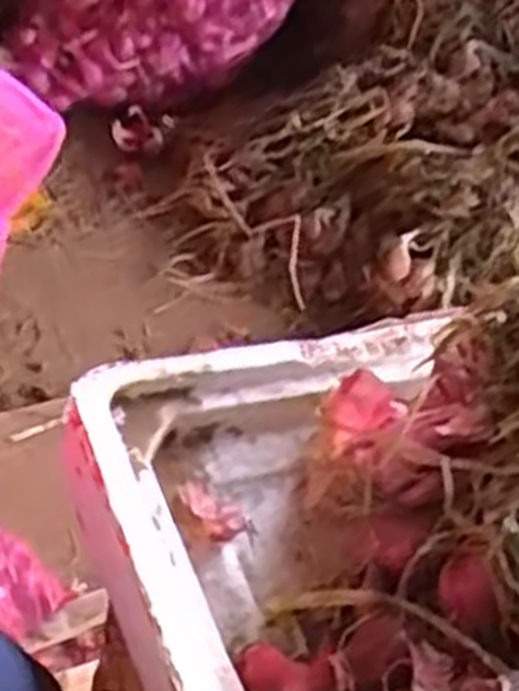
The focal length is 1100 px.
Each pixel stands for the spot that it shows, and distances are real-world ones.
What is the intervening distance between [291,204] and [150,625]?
0.866 meters

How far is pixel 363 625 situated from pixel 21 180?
216 mm

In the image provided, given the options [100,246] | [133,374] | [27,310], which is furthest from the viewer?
[100,246]

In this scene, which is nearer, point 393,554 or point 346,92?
point 393,554

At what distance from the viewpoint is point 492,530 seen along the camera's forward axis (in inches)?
17.12

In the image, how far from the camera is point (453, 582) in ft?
1.467

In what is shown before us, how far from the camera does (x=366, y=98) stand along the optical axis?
4.126 ft

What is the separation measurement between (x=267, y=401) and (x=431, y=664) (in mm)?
157

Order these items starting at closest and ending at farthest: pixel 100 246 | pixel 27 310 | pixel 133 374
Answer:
1. pixel 133 374
2. pixel 27 310
3. pixel 100 246

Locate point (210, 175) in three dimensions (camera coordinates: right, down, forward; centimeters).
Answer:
(-5.6, -18.3, 124.9)

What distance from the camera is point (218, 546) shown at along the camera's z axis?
0.473m

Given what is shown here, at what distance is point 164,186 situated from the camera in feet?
4.145

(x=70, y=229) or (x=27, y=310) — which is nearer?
(x=27, y=310)

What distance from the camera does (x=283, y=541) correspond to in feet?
1.604

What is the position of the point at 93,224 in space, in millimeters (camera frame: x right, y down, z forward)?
(-186, -132, 1246)

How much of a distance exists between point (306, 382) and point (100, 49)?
2.878 feet

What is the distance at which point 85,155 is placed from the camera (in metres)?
1.305

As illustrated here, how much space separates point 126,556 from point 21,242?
79.8 cm

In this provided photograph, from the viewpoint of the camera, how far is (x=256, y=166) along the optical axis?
1.244 m

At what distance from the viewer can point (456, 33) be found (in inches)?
50.80

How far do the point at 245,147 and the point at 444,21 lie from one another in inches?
10.29

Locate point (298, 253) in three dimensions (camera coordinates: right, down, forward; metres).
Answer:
(0.039, -0.093, 1.183)

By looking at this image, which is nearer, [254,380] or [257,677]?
[257,677]
